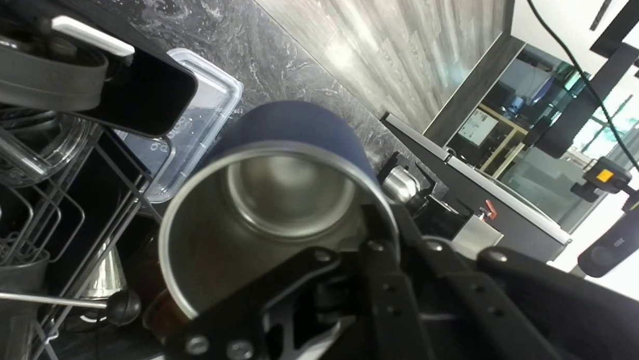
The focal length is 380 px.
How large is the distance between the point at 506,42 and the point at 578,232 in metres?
2.286

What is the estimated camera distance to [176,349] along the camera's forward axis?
0.081 m

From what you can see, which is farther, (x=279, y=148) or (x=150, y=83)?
(x=150, y=83)

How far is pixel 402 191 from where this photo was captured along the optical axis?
1.407m

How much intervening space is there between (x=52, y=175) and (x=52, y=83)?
221 mm

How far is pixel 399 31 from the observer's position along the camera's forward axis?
2.637m

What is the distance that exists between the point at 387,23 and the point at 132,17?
2321mm

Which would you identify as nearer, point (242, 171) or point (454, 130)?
point (242, 171)

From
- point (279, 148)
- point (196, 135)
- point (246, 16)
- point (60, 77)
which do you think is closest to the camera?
point (279, 148)

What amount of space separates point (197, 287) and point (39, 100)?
0.352 ft

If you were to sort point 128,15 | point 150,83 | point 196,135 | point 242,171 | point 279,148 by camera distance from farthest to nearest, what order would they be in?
point 196,135
point 128,15
point 150,83
point 242,171
point 279,148

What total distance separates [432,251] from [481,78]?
494.7cm

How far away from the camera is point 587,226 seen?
4.267 meters

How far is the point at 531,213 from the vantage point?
118.60 inches

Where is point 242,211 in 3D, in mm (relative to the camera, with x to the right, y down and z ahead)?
(-43, 17, 211)

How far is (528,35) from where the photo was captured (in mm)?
4289

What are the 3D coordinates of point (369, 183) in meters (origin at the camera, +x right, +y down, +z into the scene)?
(0.018, 0.001, 0.137)

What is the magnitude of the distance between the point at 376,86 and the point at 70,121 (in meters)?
2.716

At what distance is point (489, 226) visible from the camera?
4.275 feet

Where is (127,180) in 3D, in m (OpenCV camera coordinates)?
(-0.167, 0.000, 0.332)

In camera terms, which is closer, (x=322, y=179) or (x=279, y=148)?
(x=279, y=148)

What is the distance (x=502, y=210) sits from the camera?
10.104 ft

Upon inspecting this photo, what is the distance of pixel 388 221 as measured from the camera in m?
0.147
